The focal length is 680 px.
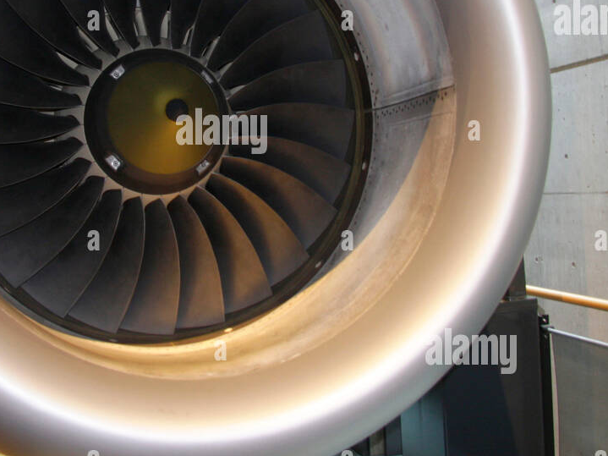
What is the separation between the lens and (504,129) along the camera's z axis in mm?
1111

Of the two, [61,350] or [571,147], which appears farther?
[571,147]

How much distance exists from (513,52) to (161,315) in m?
0.85

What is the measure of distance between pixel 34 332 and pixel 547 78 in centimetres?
89

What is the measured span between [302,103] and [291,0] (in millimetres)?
253

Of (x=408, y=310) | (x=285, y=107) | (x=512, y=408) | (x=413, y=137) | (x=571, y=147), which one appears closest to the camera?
(x=408, y=310)

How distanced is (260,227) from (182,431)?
76cm

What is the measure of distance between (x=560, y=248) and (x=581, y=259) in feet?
0.41

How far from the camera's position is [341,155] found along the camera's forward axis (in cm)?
161

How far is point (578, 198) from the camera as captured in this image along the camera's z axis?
302cm

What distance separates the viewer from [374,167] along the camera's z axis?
1525 millimetres

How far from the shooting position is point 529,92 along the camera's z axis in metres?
1.11

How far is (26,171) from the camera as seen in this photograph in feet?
5.02

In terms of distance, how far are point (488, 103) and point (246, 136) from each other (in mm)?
766

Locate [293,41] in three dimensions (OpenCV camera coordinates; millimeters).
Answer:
(-28, -460, 1654)

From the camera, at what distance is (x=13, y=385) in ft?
2.88

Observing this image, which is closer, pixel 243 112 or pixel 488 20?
pixel 488 20

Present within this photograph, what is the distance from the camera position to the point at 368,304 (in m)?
1.21

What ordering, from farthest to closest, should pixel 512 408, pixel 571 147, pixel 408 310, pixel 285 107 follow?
pixel 571 147, pixel 512 408, pixel 285 107, pixel 408 310

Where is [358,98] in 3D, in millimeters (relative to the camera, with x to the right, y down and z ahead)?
(127, -304, 1594)

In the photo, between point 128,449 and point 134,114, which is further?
point 134,114

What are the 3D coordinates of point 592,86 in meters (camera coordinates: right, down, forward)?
(1.16, -0.58, 2.88)

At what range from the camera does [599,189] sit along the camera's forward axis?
2913 millimetres
